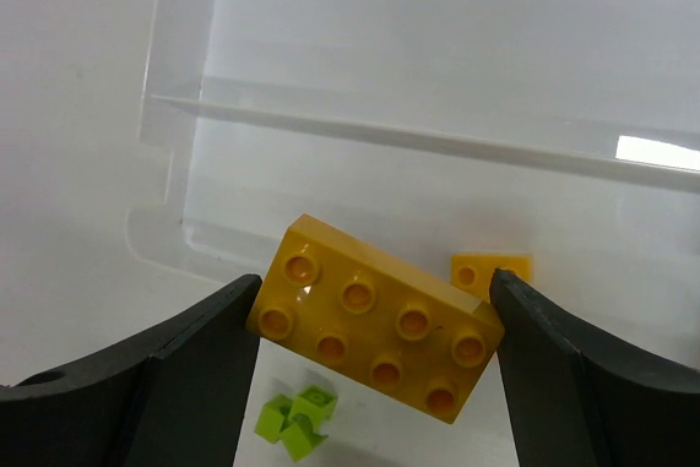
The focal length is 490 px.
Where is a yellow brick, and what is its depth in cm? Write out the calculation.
Pixel: (347, 305)
Opposite edges: (270, 268), (482, 370)
Apparent size = sqrt((482 - 270)^2 + (370 - 268)^2) = 235 px
Real size: about 6.1 cm
Depth = focal length * real size / apparent size = 490 * 6.1 / 235 = 12.7 cm
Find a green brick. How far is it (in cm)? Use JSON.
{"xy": [273, 416], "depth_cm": 23.6}
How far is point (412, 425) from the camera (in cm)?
22.7
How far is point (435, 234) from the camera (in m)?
0.218
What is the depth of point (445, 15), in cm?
21.4
